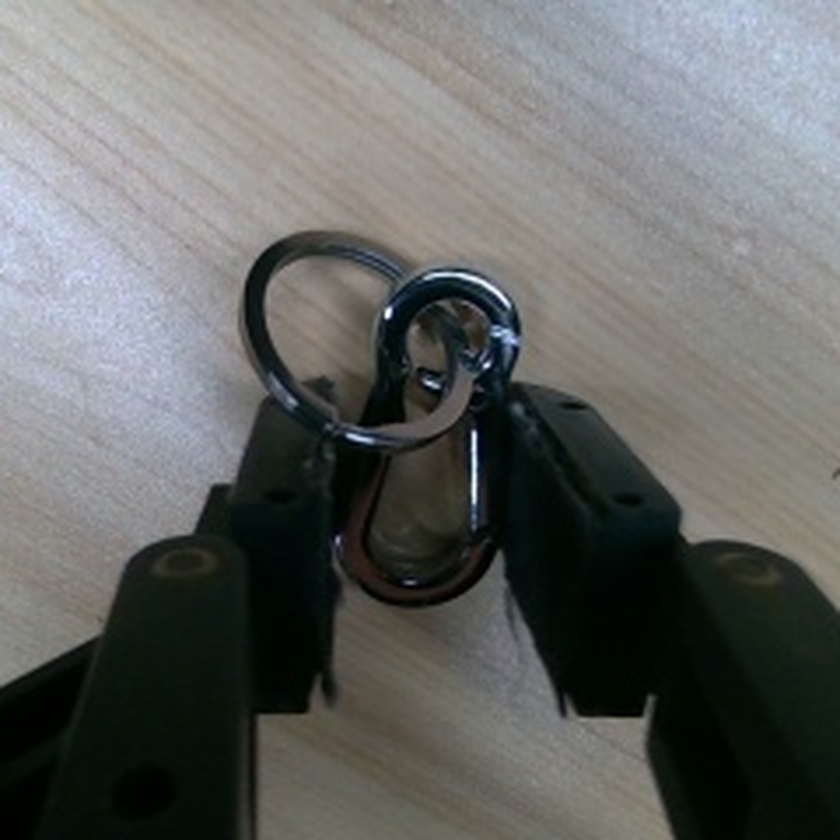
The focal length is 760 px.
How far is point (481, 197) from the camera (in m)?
0.10
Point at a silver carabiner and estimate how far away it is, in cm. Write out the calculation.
Pixel: (446, 302)
Edge pixels: (407, 602), (466, 271)
Size in the image = sqrt((466 - 407)**2 + (602 - 271)**2) = 336 px
Actual size ~ 4.1 cm
Depth = focal length * actual size / size in the image = 760 * 4.1 / 336 = 9.3 cm
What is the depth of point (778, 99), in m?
0.09
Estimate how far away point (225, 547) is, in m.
0.07
